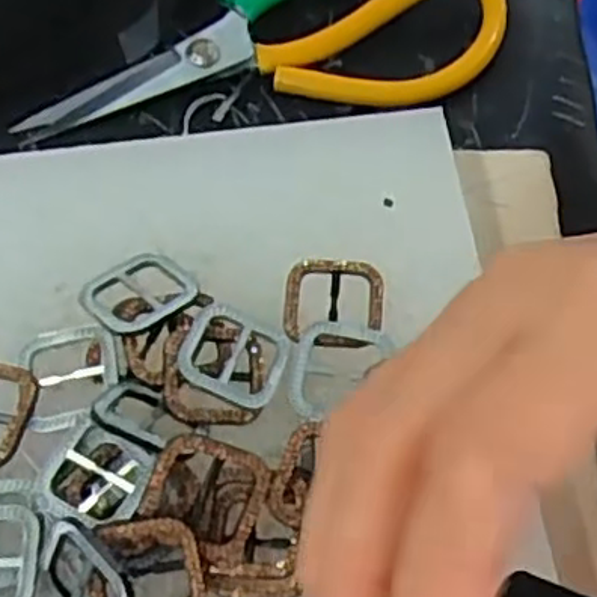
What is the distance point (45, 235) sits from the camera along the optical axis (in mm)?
285

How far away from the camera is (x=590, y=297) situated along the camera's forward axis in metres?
0.149

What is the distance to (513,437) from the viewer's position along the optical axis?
0.135 meters

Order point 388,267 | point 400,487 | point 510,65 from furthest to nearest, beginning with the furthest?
point 510,65 → point 388,267 → point 400,487

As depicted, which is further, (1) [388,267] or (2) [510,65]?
(2) [510,65]

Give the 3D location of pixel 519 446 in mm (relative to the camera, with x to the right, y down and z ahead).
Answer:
(33, 22, 134)

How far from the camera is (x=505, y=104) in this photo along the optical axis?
1.155ft

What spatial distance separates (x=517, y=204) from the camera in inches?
12.10

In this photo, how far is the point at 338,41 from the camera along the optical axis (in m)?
0.366

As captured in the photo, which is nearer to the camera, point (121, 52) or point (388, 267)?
point (388, 267)

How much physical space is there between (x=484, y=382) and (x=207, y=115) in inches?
9.62

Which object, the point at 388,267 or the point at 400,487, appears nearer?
the point at 400,487

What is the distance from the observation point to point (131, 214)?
0.284 m

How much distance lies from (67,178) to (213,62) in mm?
95

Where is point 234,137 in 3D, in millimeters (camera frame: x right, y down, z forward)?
(-20, -52, 300)

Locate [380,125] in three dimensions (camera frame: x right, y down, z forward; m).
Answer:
(0.028, -0.057, 0.300)

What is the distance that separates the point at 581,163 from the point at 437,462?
9.56 inches

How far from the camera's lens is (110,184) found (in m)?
0.290

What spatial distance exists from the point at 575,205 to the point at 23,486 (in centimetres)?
21.6

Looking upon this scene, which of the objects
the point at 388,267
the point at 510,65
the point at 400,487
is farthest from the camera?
the point at 510,65

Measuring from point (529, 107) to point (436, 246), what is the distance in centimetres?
11.4

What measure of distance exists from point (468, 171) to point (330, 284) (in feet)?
0.257

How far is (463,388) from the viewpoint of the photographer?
0.149 metres
